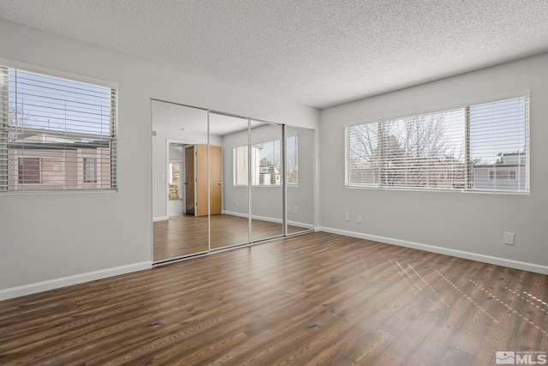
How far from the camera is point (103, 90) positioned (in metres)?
3.07

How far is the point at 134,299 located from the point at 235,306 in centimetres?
98

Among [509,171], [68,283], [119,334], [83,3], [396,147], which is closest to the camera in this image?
[119,334]

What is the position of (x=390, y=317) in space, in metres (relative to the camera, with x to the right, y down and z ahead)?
(0.94, 1.09, 2.18)

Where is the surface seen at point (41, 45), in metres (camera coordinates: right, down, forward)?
(-2.34, -1.39, 2.71)

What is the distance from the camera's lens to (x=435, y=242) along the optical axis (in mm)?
4082

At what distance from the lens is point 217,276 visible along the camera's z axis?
122 inches

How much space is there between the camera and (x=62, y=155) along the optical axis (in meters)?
2.85

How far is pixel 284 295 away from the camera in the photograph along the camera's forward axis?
2.60m

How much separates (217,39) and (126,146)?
1.63 metres

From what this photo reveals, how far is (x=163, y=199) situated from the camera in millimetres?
3727

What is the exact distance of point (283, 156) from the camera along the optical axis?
5152 mm

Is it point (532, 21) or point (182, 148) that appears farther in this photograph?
point (182, 148)

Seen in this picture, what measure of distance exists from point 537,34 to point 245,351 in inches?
158

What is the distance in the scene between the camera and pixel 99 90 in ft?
9.99

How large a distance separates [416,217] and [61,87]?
4.98 meters

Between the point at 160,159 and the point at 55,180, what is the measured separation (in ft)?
3.82

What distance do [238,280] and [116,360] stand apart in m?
1.43

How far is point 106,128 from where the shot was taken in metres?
3.09

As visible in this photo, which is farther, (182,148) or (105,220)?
(182,148)

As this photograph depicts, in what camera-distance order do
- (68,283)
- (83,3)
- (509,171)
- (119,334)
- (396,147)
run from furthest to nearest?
(396,147)
(509,171)
(68,283)
(83,3)
(119,334)

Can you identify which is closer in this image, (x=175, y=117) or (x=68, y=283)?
(x=68, y=283)

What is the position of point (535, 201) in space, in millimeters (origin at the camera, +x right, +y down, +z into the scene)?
(3128, 215, 3221)
